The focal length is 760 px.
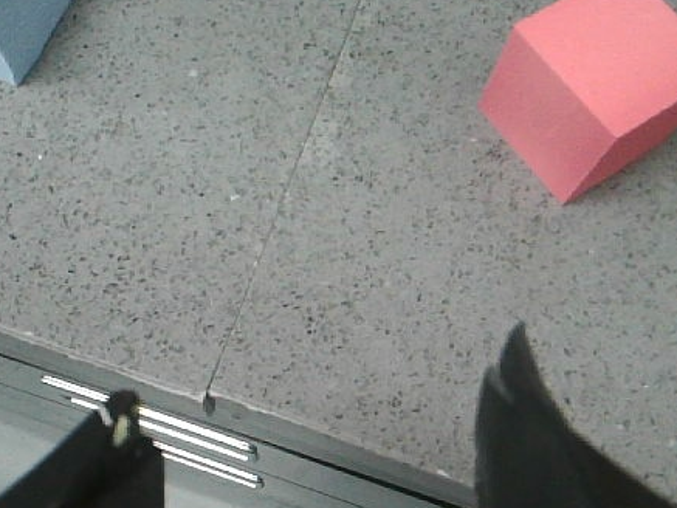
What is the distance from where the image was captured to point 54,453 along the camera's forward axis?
9.2cm

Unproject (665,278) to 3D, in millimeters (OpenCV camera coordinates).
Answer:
(139, 10, 336)

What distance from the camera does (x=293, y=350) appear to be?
0.311 meters

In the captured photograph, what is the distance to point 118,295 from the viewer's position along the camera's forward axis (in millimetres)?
314

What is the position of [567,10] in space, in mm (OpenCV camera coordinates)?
(92, -98, 310)

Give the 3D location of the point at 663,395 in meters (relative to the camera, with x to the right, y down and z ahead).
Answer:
(0.130, 0.056, 0.317)

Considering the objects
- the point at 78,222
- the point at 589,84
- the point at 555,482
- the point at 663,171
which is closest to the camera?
the point at 555,482

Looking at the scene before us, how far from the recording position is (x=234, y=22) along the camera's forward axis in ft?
1.206

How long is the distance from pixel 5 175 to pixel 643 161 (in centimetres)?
28.6

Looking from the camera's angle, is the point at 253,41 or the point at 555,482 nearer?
the point at 555,482

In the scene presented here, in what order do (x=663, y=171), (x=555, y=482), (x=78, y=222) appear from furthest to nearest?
(x=663, y=171) > (x=78, y=222) > (x=555, y=482)

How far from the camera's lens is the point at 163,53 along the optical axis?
0.358m

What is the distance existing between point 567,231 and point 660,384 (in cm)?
7.2

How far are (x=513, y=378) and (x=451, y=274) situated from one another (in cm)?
21.6

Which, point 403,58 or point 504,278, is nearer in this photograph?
point 504,278

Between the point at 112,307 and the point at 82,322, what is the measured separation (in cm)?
1.3

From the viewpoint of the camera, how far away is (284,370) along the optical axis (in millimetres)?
308

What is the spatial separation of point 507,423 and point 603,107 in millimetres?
223

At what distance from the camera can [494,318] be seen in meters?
0.323

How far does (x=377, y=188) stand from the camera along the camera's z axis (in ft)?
1.118

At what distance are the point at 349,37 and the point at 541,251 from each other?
0.449 feet

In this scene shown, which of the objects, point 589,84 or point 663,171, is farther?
point 663,171

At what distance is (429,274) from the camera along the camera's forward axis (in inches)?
12.90
